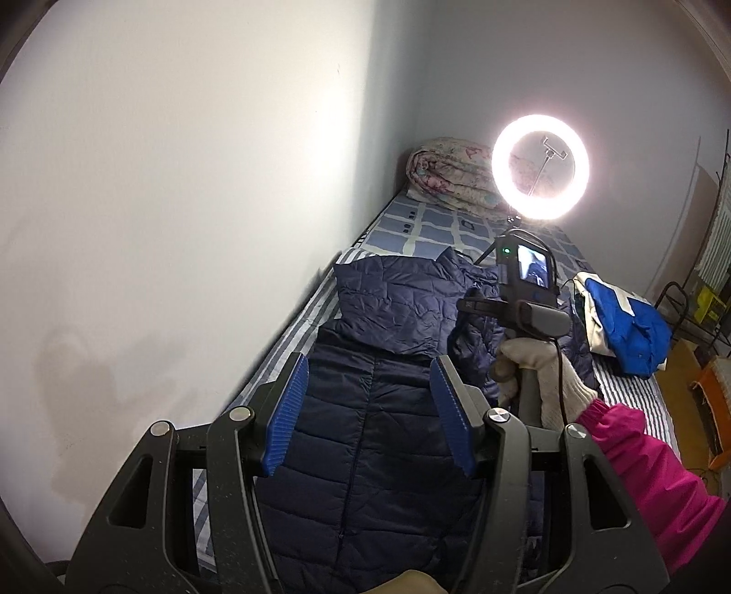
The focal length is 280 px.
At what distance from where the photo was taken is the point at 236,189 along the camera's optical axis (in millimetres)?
274

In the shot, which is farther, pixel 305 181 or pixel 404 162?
pixel 404 162

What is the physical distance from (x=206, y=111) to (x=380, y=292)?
1.456ft

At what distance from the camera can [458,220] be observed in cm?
107.9

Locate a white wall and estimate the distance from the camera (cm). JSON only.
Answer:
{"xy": [183, 229], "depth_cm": 21.8}

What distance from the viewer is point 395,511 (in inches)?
9.68

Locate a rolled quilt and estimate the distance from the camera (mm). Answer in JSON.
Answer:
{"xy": [449, 175], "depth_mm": 1088}

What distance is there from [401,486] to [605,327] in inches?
22.54

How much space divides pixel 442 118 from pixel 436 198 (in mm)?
552

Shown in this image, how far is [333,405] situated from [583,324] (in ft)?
1.919

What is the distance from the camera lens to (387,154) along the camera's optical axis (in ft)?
2.855

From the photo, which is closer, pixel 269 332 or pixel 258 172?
pixel 258 172

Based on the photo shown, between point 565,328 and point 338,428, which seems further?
point 338,428

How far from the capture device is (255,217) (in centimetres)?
32.8

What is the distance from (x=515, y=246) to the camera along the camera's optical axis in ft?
0.830

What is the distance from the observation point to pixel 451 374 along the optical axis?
0.325ft

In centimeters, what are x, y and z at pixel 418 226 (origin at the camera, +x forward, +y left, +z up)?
(95.8, -18.4, 23.1)

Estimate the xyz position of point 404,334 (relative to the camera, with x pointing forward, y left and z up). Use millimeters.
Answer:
(475, -65, -74)

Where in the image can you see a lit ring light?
(541, 166)

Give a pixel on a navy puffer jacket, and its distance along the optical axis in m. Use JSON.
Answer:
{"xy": [366, 437], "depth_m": 0.322}

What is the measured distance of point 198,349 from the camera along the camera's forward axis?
0.914ft
